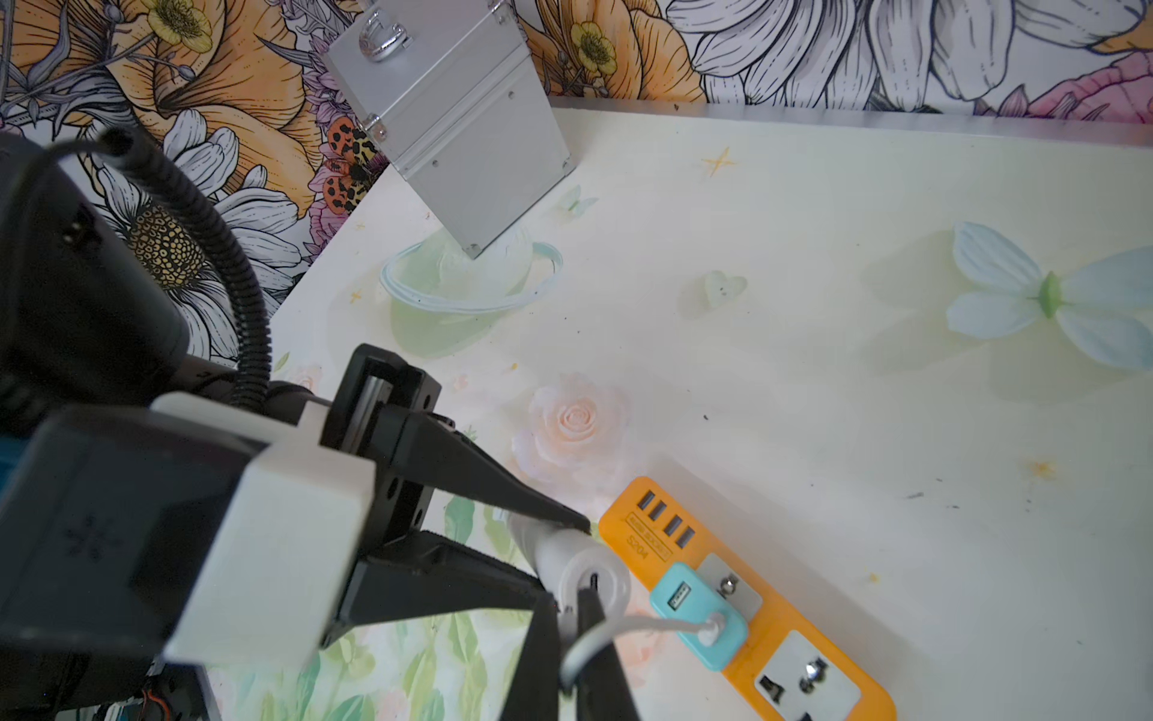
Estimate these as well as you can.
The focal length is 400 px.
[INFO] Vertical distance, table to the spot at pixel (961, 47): 0.032 meters.
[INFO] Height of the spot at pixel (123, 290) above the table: 0.260 meters.
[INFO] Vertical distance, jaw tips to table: 0.199 meters.
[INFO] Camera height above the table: 0.299 meters.
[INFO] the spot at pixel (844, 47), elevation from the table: 0.035 meters.
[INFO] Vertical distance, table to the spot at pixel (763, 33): 0.048 meters.
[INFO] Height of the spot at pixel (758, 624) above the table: 0.063 meters.
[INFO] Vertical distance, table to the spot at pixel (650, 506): 0.051 meters.
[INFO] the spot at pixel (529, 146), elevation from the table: 0.057 meters.
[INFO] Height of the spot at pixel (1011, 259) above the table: 0.000 meters.
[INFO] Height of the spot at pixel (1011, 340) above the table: 0.000 meters.
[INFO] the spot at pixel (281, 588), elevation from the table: 0.248 meters.
